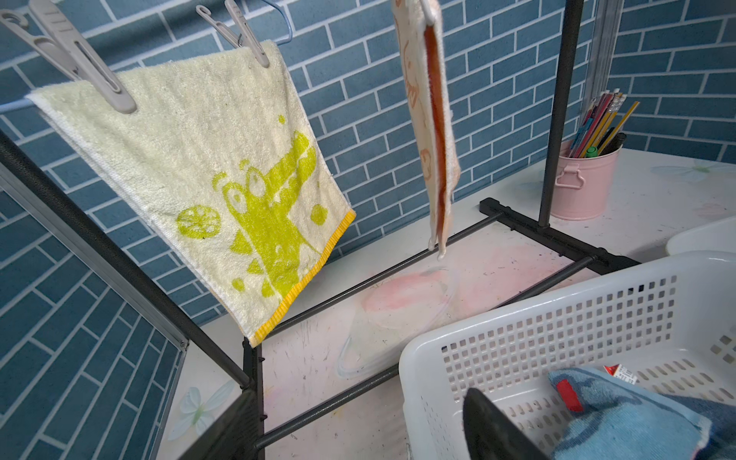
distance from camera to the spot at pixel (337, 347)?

Estimated at 42.9 cm.

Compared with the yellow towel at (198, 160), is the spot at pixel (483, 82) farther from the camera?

Yep

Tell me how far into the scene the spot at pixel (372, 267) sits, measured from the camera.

54.9 cm from the camera.

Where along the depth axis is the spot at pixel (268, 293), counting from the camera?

29.2 cm or so.

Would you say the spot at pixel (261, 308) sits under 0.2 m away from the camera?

Nope

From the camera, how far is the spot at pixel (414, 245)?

The spot at pixel (414, 245) sits about 56.4 cm away.

